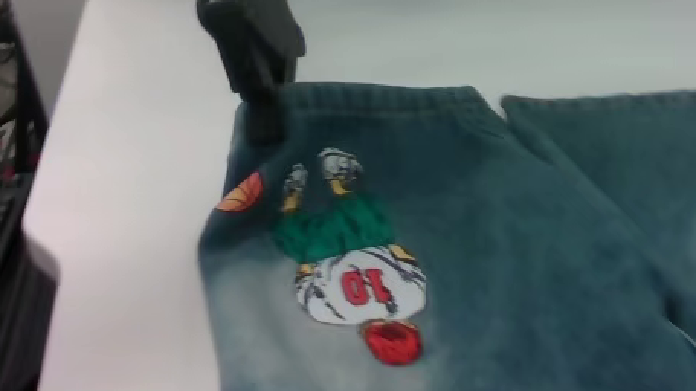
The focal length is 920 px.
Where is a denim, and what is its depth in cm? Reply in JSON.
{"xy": [548, 333], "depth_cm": 39.9}
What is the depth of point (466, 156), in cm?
53.5
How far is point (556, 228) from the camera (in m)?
0.47
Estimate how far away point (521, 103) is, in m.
0.59
